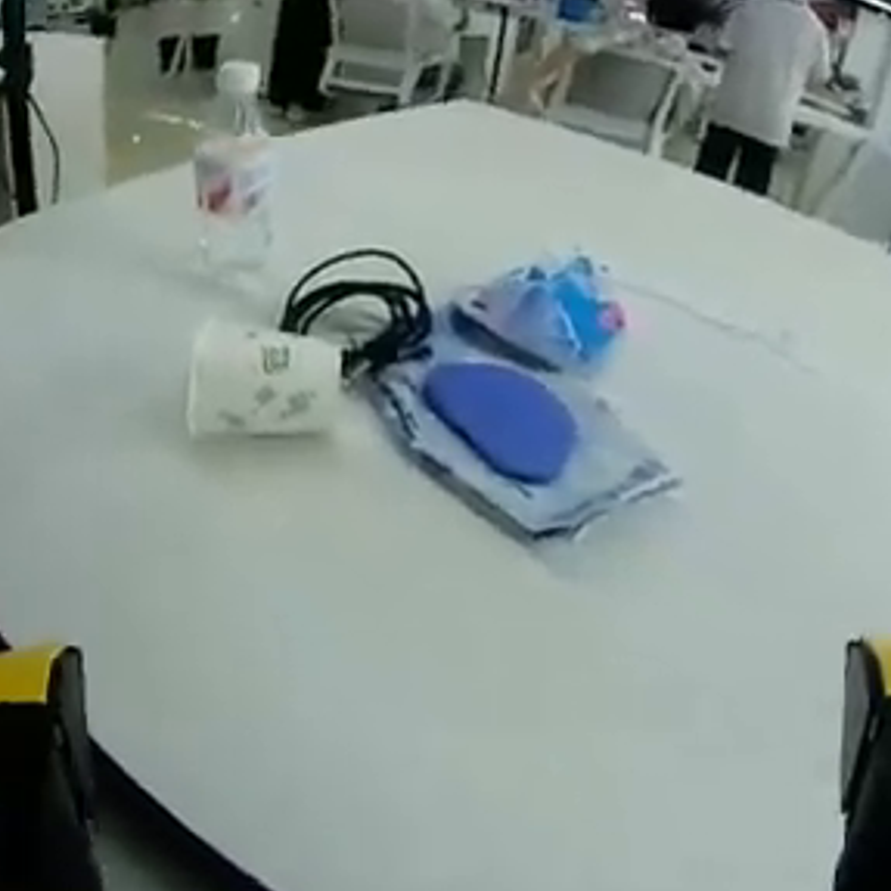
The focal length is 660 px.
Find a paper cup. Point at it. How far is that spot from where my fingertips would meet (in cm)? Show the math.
Where the fingertips would meet: at (513, 639), depth ~ 12.8 cm
Paper cup: at (256, 383), depth ~ 34.1 cm
Ahead = object depth - fingertip depth = 34.1 - 12.8 = 21.3 cm
Right of the fingertips ~ -12.0 cm
Down from the fingertips ~ -4.9 cm
Distance = sqrt(ahead**2 + right**2 + down**2) = sqrt(21.3**2 + (-12.0)**2 + (-4.9)**2) = 24.9 cm
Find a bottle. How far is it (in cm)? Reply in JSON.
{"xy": [237, 159], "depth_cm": 45.4}
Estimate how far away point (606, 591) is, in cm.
31.7
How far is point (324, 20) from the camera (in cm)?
327.7
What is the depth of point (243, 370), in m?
0.339
